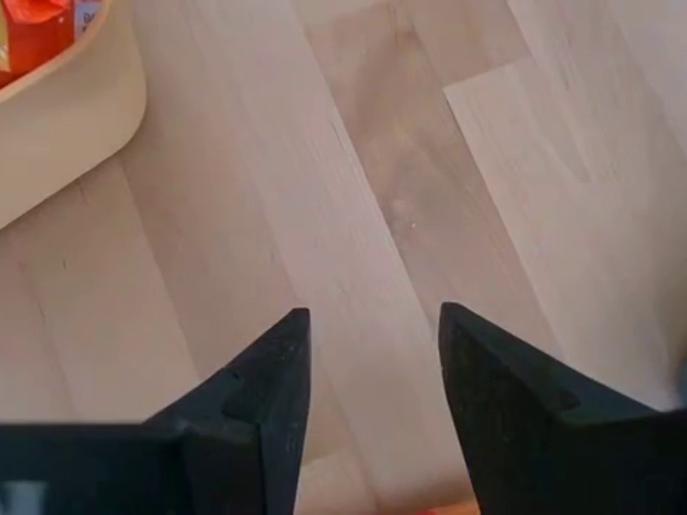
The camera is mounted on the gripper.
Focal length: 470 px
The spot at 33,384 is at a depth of 171 millimetres.
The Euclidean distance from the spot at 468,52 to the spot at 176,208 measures 145 millimetres.
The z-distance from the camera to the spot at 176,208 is 186 millimetres.
